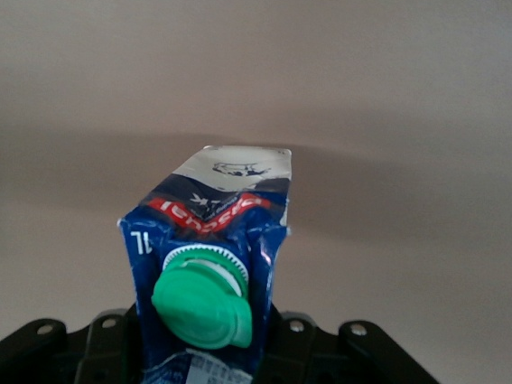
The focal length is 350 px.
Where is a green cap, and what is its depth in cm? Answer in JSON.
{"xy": [200, 289], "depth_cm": 10.2}
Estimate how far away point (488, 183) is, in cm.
37.5
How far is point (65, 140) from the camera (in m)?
0.378
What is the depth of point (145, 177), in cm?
38.8
